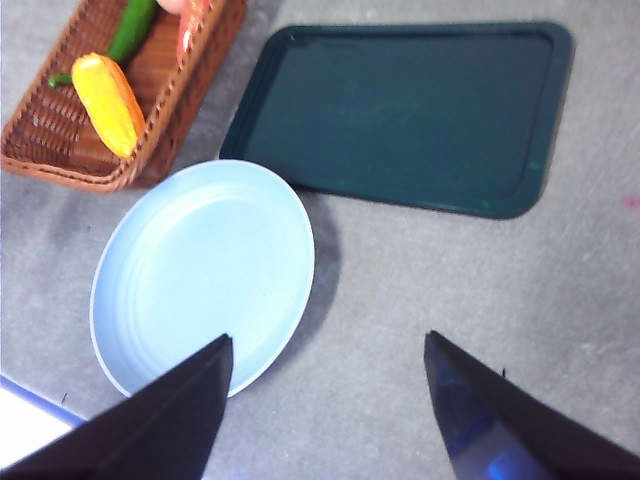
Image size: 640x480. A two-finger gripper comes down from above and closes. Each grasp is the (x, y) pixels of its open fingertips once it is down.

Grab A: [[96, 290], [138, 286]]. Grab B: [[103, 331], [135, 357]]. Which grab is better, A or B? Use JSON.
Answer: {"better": "A", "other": "slips"}

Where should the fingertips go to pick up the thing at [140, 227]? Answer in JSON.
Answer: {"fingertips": [[248, 201], [268, 163]]}

